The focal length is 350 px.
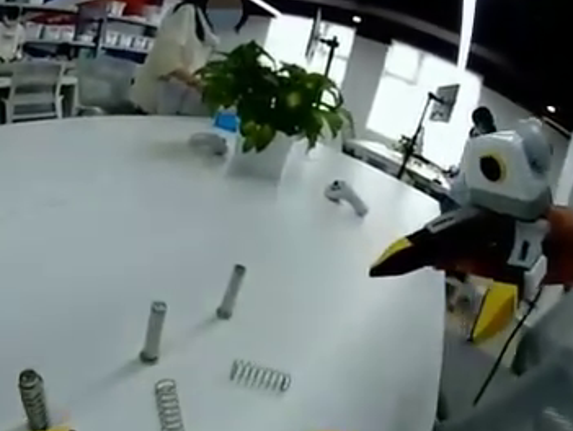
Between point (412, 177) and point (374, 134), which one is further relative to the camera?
point (374, 134)

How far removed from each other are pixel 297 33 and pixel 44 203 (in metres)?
6.258

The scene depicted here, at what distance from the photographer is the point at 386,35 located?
5.186 m

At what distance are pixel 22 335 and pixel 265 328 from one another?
23.4 centimetres

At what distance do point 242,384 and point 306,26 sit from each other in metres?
6.472

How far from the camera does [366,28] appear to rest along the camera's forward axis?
5.294m

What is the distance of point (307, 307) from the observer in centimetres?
40.2

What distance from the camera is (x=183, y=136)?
1080 millimetres

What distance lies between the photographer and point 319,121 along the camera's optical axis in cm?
82.6

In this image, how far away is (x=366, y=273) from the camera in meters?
0.556

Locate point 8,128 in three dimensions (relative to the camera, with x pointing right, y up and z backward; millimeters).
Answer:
(-761, 298, -737)

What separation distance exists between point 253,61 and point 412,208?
0.793m

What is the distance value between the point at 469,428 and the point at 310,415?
0.171 m

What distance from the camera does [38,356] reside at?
0.646 ft

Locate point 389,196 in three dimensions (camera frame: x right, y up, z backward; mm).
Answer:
(398, 82, -1291)

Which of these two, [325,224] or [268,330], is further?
[325,224]

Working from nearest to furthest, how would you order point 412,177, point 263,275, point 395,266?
point 395,266
point 263,275
point 412,177

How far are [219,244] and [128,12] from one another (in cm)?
614.7

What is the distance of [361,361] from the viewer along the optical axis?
34.4 cm

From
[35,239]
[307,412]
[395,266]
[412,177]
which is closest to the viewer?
[307,412]

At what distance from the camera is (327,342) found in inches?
13.94

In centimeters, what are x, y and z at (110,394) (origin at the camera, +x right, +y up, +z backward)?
(-12.3, -12.8, -19.9)

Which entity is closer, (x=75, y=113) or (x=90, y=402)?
(x=90, y=402)
